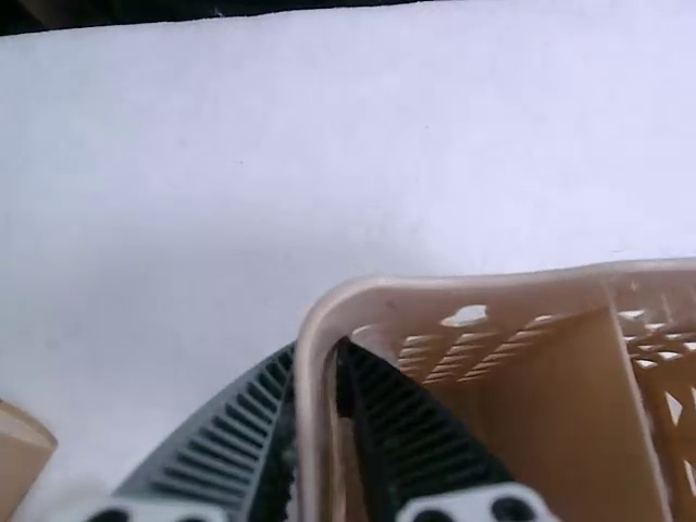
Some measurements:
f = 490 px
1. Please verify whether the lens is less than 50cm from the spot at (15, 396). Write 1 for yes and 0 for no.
1
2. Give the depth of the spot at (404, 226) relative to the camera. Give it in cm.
28.2cm
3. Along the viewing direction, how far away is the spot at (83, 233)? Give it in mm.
271mm
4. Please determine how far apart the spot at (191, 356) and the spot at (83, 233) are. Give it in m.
0.092m
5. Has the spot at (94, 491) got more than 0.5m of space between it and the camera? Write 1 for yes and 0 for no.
0
